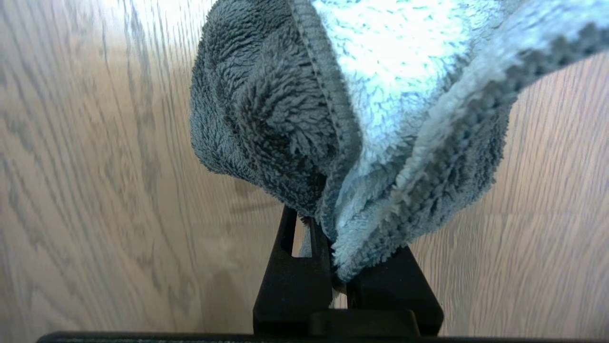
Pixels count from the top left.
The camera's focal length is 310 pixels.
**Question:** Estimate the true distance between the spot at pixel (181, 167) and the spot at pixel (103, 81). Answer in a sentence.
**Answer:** It's about 129 mm.

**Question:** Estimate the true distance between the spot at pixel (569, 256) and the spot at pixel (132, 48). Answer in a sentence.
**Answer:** It's about 602 mm.

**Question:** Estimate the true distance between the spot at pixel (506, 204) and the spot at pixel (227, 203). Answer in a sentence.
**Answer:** It's about 348 mm.

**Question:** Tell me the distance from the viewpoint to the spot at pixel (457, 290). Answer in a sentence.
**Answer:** The spot at pixel (457, 290) sits about 413 mm away.

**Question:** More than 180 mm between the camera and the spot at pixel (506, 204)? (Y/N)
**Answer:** Y

